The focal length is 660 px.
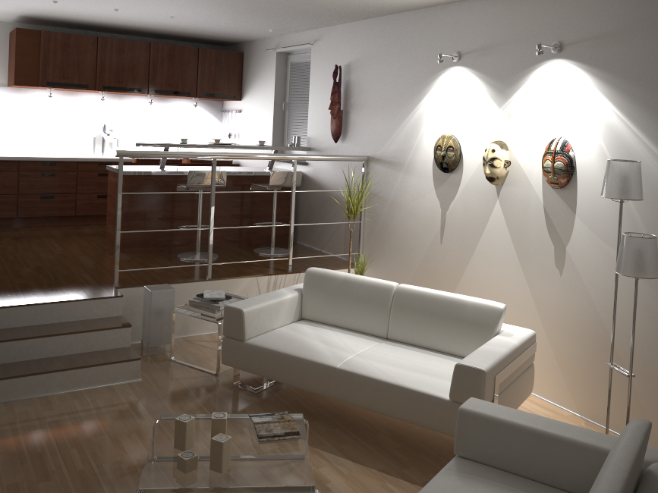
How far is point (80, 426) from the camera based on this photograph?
397cm

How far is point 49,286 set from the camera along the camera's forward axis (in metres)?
5.14

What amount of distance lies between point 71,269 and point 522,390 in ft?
12.3

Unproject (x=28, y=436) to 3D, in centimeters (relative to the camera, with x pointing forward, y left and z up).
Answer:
(383, 163, -101)

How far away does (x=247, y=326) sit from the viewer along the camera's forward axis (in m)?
4.36

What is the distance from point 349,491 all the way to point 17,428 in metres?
1.90

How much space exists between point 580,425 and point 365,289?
1557 mm

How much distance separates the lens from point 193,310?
488 cm

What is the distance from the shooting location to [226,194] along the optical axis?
6.91m

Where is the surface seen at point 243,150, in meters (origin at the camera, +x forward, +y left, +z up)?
(8.59, 1.11, 1.25)

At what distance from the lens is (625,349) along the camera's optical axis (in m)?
4.08

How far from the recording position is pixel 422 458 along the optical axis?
379 centimetres

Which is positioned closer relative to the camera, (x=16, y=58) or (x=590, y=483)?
(x=590, y=483)

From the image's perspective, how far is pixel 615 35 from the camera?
12.8ft

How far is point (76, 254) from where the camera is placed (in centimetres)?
630

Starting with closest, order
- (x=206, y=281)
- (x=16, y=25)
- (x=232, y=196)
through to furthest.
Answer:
(x=206, y=281) < (x=232, y=196) < (x=16, y=25)

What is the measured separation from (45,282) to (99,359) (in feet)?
3.46

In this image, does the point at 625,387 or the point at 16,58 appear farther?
the point at 16,58

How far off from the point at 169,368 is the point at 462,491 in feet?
8.96

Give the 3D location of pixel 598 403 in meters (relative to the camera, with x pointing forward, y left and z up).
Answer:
(4.28, -1.67, -0.95)

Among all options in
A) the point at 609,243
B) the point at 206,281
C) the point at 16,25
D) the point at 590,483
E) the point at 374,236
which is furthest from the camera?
the point at 16,25

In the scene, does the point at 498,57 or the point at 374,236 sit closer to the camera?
the point at 498,57

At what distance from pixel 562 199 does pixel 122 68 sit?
553 cm
